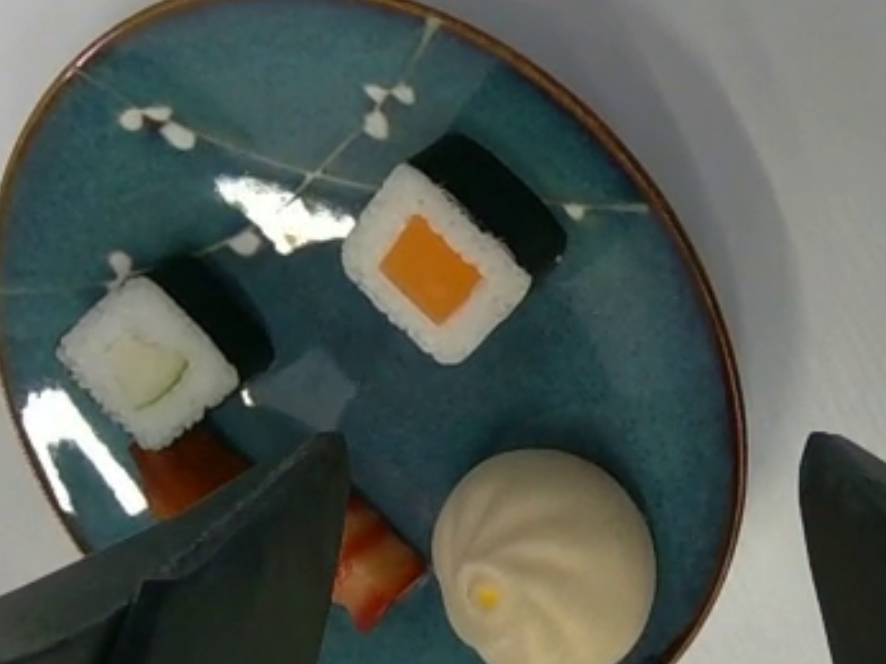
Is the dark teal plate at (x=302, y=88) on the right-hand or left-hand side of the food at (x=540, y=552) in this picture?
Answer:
left
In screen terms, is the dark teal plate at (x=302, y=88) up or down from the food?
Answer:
up
